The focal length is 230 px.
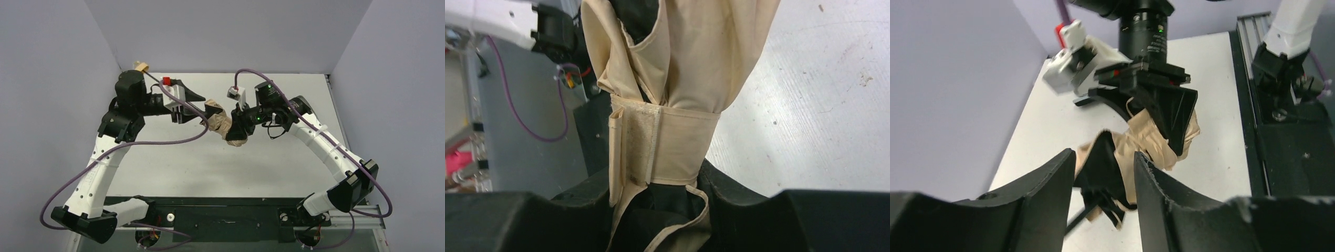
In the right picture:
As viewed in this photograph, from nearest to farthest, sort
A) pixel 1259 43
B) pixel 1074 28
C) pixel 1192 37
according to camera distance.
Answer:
pixel 1074 28 < pixel 1259 43 < pixel 1192 37

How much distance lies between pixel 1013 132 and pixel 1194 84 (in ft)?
2.035

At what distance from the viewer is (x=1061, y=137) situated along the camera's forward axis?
2.327 feet

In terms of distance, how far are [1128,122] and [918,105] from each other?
0.544 metres

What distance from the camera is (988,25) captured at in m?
0.706

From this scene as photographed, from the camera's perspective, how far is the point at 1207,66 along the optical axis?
0.675 metres

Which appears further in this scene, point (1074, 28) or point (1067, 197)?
point (1074, 28)

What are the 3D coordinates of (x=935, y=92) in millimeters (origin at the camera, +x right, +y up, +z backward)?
(-437, 90, -556)

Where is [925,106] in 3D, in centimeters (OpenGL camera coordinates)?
(-44.5, 5.3, -53.5)

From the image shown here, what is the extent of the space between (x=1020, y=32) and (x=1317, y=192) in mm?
965

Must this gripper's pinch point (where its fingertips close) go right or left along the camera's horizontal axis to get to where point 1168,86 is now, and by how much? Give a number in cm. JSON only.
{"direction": "right", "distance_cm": 6.3}

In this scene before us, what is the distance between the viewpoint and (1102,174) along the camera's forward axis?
217mm

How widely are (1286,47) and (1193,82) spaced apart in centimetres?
25.3

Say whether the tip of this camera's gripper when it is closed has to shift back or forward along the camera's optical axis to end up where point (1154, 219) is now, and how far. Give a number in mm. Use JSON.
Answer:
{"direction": "back", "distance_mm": 83}

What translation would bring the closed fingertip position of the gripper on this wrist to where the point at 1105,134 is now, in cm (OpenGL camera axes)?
(0.0, 1.1, -7.7)

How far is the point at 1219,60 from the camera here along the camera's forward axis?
0.673m

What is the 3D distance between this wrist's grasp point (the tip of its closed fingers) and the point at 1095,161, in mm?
68

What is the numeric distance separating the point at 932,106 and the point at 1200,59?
74.7cm

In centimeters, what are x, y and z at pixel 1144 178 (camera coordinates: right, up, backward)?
(1.4, -2.0, -9.4)

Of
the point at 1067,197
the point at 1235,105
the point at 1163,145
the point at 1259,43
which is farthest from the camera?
the point at 1259,43

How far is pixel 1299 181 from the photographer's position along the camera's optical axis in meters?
0.447

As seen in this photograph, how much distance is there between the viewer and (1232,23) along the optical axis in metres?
0.750

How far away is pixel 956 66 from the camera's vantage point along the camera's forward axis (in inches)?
23.98

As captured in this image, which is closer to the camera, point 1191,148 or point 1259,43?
point 1191,148

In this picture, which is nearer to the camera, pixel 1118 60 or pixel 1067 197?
pixel 1067 197

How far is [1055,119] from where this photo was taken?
75.7 centimetres

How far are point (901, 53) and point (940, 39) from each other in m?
0.101
